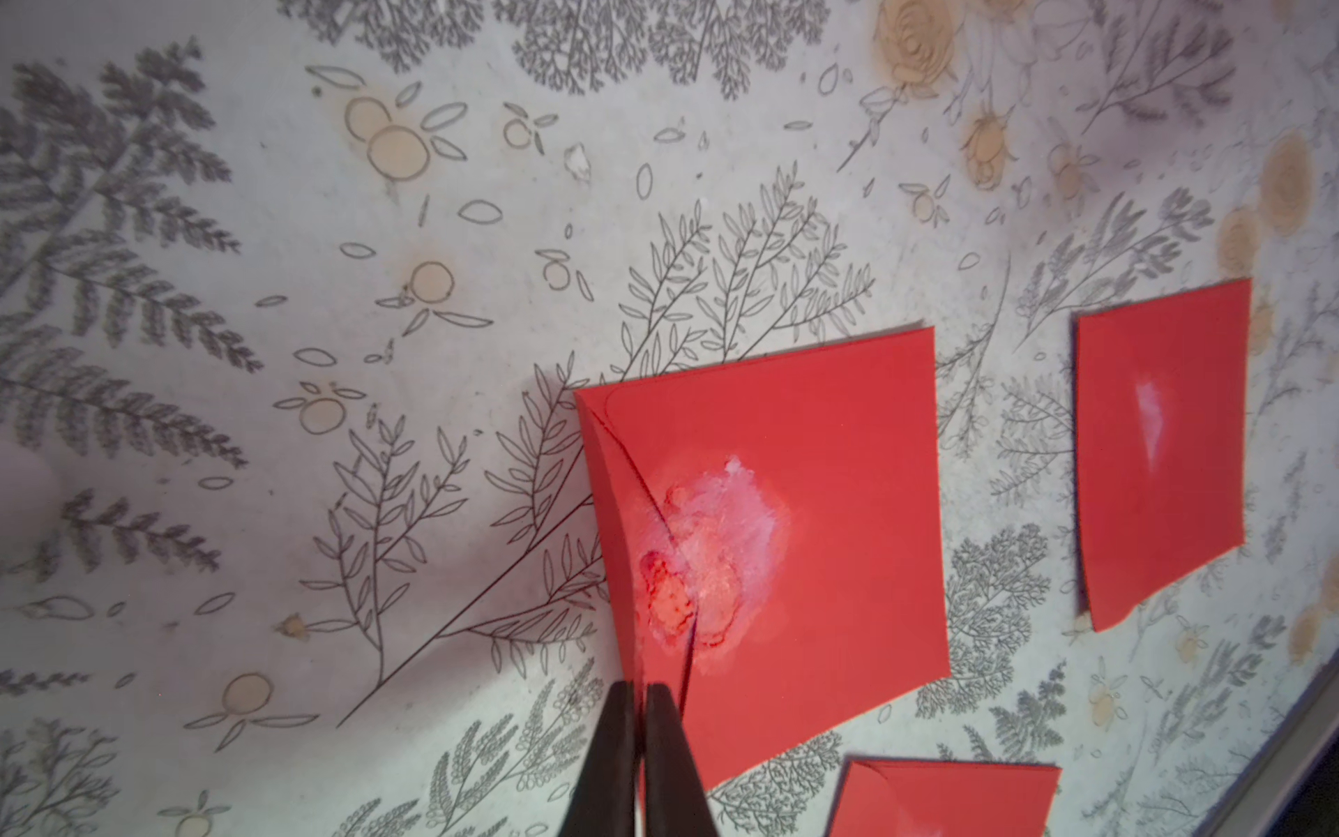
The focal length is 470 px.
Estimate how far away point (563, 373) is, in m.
0.106
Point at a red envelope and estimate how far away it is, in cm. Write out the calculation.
Location: (764, 469)
Endpoints: (753, 361), (818, 733)
Size in the image = sqrt((818 - 753)**2 + (733 - 361)**2) = 378 px
Actual size ~ 10.6 cm
Depth = focal length * actual size / size in the image = 470 * 10.6 / 378 = 13.2 cm
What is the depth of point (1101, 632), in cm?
18.0
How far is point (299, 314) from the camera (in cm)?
9.0
